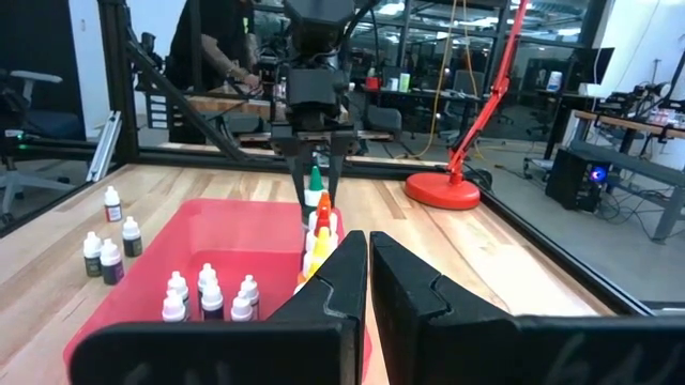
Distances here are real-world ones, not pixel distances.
point (559, 25) ↔ point (209, 288) distance: 4.76 meters
point (579, 245) camera depth: 2.34 meters
point (623, 176) z distance from camera: 3.40 meters
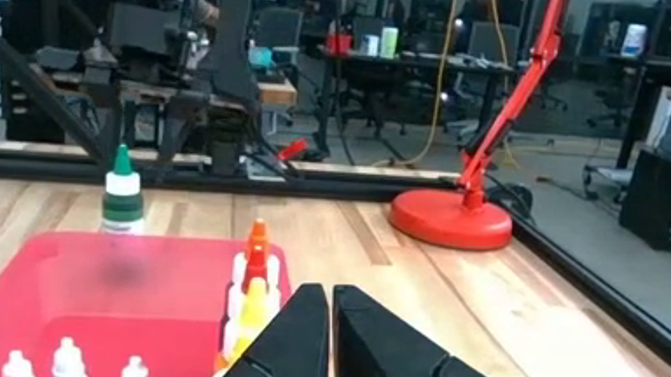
point (48, 250) ↔ point (359, 7) distance: 3.66 meters
point (159, 226) camera depth: 0.62 meters
point (551, 123) z distance from camera: 4.54 meters
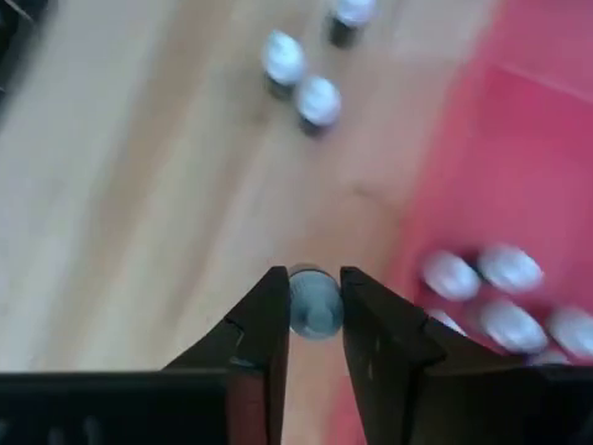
point (559, 244) ↔ point (283, 52) distance: 0.17 meters
point (337, 184) camera depth: 0.22 meters
point (62, 335) z distance from camera: 0.21 meters
